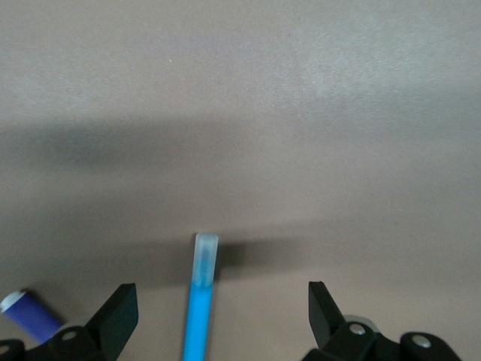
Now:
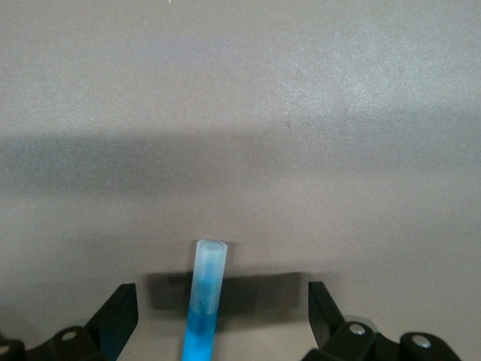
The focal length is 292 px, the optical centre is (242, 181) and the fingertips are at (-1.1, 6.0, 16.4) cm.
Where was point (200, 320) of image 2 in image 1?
[200, 291]
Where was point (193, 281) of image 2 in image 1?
[194, 262]
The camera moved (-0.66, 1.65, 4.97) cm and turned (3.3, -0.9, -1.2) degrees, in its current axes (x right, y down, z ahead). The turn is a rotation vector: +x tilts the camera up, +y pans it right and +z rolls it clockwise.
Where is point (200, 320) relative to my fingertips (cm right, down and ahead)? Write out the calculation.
In image 1: (200, 291)
Lens distortion: small
Without the rotation = (200, 291) rotated by (-3.3, 0.9, 1.2) degrees = (201, 309)
Disparity in y = 309 − 320 = -11 px
Pixels from centre = 309 − 181 = 128 px
Depth = (focal length × move down − pixels from centre × move ahead) / disparity = (292 × 1.65 − 128 × 4.97) / (-11) = (481.8 − 636.16) / (-11) = -154.36 / (-11) = 14.0 cm
Right of the camera = (x − centre x) × depth / focal length = (200 − 242) × 14.0 / 292 = -2.0 cm
Down from the camera = (y − centre y) × depth / focal length = (320 − 181) × 14.0 / 292 = 6.7 cm
From the fingertips = (right, down, depth) − fingertips = (-2.0, 6.7, 14.0) − (-1.1, 6.0, 16.4) = (-0.9, 0.7, -2.4) cm
Would the fingertips close on that exact spot? yes
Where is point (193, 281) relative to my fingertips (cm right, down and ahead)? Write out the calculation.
In image 1: (194, 262)
Lens distortion: small
Without the rotation = (194, 262) rotated by (-3.3, 0.9, 1.2) degrees = (196, 279)
Disparity in x = 196 − 193 = 3 px, too small to triangulate
Depth ≈ 14.6 cm
Right of the camera = (x − centre x) × depth / focal length = (193 − 242) × 14.6 / 292 = -2.4 cm
Down from the camera = (y − centre y) × depth / focal length = (281 − 181) × 14.6 / 292 = 5.0 cm
From the fingertips = (right, down, depth) − fingertips = (-2.4, 5.0, 14.6) − (-1.1, 6.0, 16.4) = (-1.3, -1.0, -1.8) cm
Would the fingertips close on that exact spot? maybe
